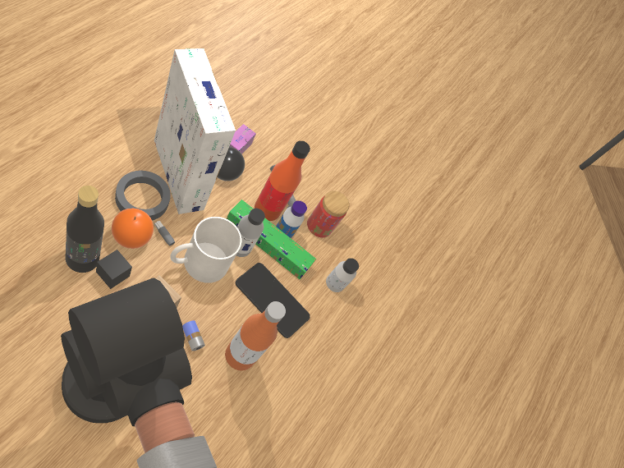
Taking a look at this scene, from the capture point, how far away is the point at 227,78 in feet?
4.901

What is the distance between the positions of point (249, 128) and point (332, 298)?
0.422m

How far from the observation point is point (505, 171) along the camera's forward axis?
1679 millimetres

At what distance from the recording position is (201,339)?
44.93 inches

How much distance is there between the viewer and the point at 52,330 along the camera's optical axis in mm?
1081

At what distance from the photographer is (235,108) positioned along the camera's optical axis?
1.458 m

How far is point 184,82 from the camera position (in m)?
1.099

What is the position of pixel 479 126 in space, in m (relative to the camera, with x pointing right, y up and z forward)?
(0.465, 0.297, 1.730)

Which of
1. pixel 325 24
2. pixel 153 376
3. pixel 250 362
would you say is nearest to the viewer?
pixel 153 376

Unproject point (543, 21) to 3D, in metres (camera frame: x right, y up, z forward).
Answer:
(0.776, 0.713, 2.098)

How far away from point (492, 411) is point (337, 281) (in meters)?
0.428

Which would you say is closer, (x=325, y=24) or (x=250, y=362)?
(x=250, y=362)

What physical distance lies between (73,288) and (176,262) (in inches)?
7.41

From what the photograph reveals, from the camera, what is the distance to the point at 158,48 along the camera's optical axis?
1464 mm

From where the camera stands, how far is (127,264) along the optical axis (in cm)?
113.9

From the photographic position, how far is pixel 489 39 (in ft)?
6.380

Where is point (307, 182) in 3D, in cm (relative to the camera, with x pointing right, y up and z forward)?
(-1.0, 11.8, 142.8)

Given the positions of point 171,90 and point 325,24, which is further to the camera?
point 325,24

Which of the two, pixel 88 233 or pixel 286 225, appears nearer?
pixel 88 233

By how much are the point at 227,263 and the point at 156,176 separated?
0.834ft

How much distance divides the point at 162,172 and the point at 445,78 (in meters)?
0.894

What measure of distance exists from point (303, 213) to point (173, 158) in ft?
0.915

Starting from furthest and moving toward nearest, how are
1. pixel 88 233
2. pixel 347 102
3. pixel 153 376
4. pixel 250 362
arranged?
pixel 347 102 > pixel 250 362 > pixel 88 233 > pixel 153 376
